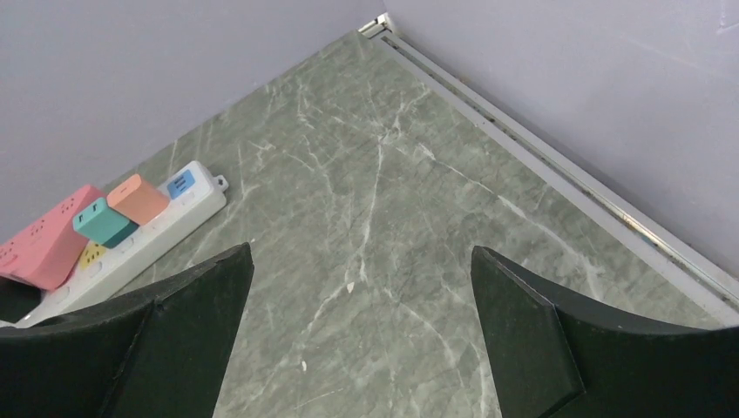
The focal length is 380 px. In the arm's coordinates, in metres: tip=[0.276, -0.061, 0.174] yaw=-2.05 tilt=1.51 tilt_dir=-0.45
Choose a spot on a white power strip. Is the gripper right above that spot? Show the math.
White power strip: at (104, 273)
Where the gripper would land: (445, 361)
Offset right in the picture ≈ -0.358 m
Offset up in the picture ≈ 0.108 m
Picture right, in the arm's axes = (cos(yaw), sin(yaw)) = (cos(-2.05), sin(-2.05)) = (-0.461, -0.887)
Picture up, in the arm's axes = (-sin(yaw), cos(yaw)) = (0.887, -0.461)
Move = offset right × picture right + offset up × picture up = -0.358 × (-0.461, -0.887) + 0.108 × (0.887, -0.461) = (0.261, 0.268) m
Goal = tip + move = (0.276, -0.061) + (0.261, 0.268) = (0.537, 0.207) m
Length of the move = √(0.261² + 0.268²) = 0.374 m
Lined up (within 0.02 m)? 0.374 ≥ 0.02, so no
